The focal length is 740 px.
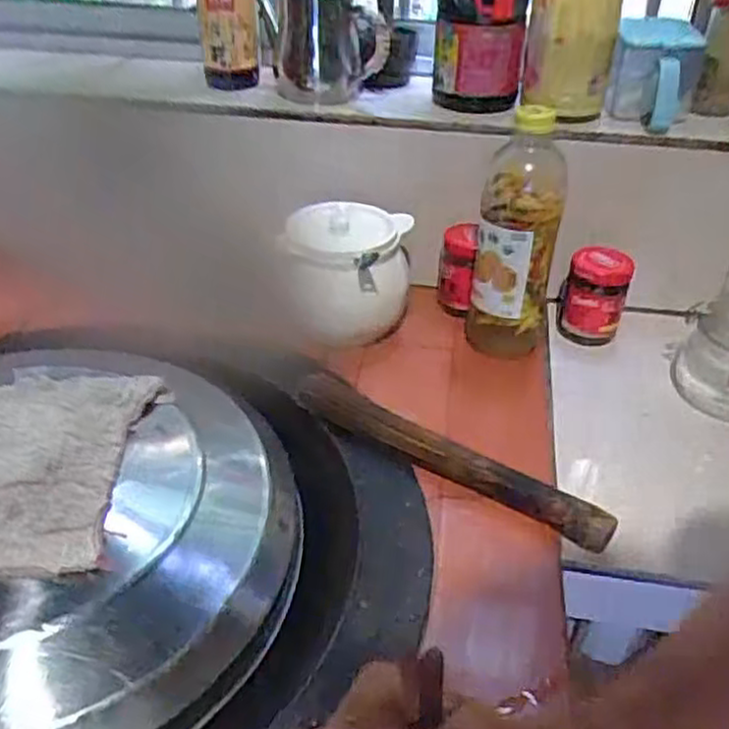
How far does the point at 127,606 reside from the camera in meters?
0.502

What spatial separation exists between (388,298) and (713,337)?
326 mm

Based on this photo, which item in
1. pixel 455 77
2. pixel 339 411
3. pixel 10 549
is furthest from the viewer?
pixel 455 77

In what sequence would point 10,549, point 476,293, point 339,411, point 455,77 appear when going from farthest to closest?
point 455,77 > point 476,293 > point 339,411 > point 10,549

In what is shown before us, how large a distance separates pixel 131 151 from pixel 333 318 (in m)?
0.354

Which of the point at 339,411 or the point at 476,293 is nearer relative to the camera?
the point at 339,411

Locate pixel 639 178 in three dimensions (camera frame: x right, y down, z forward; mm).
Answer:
(314, -213, 843)

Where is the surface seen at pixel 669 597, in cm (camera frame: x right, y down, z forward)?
(25.1, 19.2, 60.5)

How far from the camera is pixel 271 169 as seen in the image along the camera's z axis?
0.917m

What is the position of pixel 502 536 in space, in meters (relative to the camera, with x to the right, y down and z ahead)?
(0.122, 0.152, 0.651)

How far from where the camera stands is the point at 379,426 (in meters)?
0.680

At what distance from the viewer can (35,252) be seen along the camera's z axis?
1.068 m

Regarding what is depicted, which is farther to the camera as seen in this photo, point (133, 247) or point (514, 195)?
point (133, 247)

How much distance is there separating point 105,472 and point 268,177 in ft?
1.621

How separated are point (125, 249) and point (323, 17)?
457 millimetres

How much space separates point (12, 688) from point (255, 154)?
0.638m

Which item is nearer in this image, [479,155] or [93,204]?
[479,155]

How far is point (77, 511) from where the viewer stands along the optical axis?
20.85 inches

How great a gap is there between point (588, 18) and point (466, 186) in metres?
0.218

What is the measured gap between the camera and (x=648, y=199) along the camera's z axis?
0.872m

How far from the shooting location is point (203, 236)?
40.41 inches

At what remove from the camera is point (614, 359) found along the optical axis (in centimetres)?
85.1

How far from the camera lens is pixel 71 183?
98.1cm
